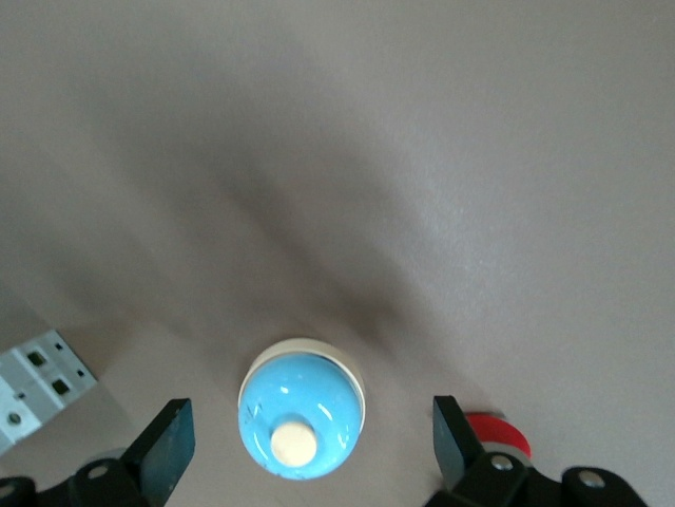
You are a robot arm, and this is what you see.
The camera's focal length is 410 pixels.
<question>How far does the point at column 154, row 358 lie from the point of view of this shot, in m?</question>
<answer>0.210 meters</answer>
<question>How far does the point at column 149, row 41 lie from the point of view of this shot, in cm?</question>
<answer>18.5 centimeters</answer>
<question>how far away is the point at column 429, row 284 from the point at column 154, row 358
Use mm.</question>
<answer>146 millimeters</answer>
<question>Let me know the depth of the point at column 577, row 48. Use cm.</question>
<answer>18.0 centimeters</answer>
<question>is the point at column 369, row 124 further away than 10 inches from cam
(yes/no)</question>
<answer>no</answer>
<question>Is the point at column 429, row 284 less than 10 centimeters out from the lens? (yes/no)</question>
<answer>no</answer>
